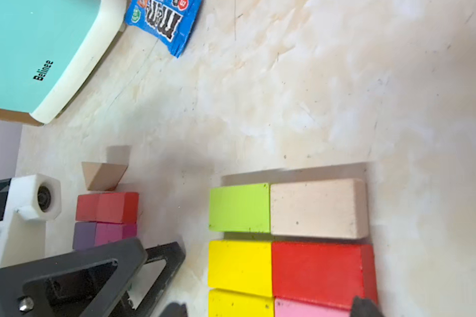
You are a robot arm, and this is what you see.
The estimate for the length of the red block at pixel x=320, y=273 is 6.1cm.
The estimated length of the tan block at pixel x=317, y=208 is 6.0cm.
